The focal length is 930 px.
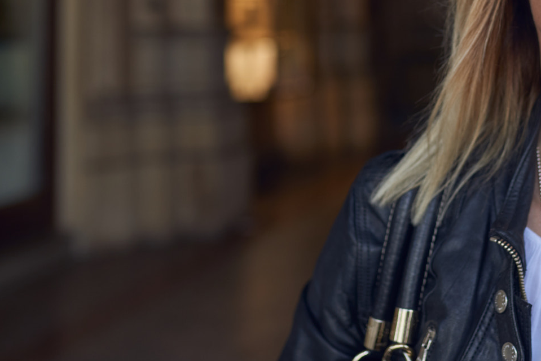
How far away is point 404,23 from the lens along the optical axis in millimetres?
18438

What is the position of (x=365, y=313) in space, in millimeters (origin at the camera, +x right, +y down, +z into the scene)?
(171, 236, 1670)

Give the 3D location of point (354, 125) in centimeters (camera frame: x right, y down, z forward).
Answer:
(128, -84, 1413)

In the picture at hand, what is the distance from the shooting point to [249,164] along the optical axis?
8.72m

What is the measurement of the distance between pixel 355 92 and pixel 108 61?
6.93 meters

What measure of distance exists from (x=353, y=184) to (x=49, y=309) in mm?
4673

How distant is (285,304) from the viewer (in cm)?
611

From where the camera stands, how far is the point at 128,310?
6.02m

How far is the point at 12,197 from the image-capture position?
717cm

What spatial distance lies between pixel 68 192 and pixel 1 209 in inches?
27.4

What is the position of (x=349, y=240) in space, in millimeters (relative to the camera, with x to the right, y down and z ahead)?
(144, 108, 1693)

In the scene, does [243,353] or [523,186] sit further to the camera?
[243,353]

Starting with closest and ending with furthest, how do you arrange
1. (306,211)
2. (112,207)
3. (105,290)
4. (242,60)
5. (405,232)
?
(405,232) < (105,290) < (112,207) < (306,211) < (242,60)

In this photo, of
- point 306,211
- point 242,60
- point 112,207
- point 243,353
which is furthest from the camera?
point 242,60

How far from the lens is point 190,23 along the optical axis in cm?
809

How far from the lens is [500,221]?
163cm

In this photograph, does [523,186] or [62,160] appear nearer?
[523,186]

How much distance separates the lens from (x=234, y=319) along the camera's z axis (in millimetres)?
5811

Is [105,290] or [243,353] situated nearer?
[243,353]

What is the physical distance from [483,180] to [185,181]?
6.42 metres

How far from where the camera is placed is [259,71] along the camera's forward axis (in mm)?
12287

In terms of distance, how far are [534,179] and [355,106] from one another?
41.0ft

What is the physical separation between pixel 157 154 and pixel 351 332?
6.30m
